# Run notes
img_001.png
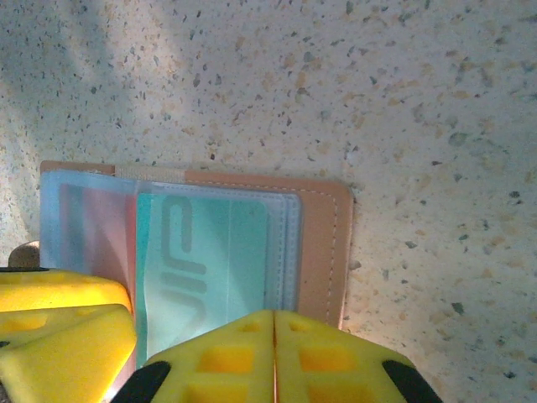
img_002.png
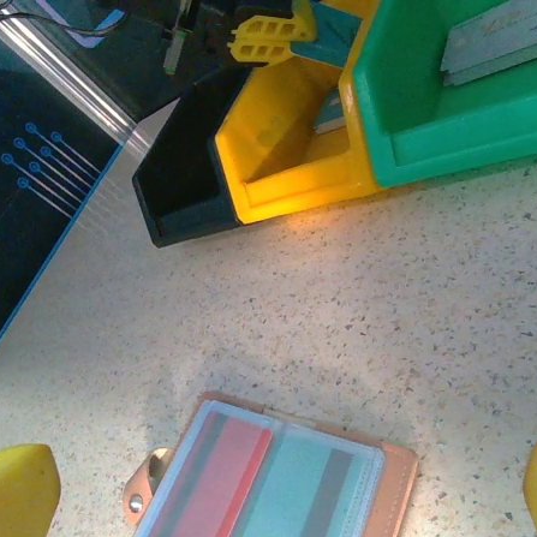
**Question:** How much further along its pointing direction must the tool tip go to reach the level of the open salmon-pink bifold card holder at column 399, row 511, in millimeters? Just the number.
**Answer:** 65

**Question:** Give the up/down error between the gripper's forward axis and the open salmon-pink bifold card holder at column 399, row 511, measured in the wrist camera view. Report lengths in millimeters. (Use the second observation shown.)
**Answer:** 94 down

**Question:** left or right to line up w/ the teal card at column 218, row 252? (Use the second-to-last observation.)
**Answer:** left

